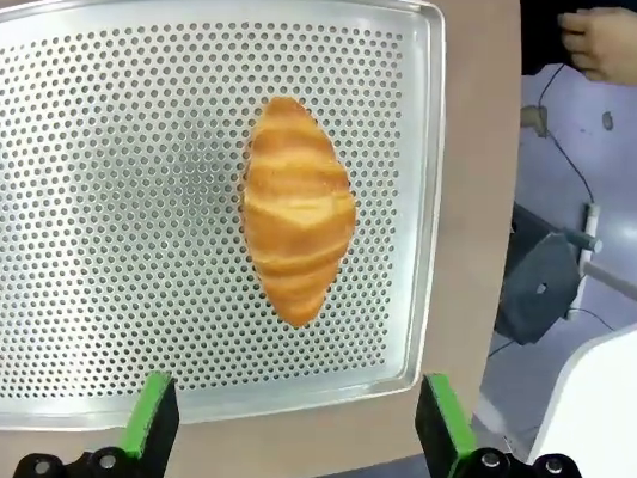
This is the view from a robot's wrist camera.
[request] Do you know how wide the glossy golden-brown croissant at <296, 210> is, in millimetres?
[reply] 67 millimetres
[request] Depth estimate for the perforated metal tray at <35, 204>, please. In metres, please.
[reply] 0.249 metres
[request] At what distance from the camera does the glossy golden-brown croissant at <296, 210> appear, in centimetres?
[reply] 23.8 centimetres
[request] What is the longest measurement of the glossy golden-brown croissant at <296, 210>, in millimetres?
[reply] 142 millimetres
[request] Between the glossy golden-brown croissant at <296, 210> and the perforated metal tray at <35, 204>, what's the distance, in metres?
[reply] 0.174 metres
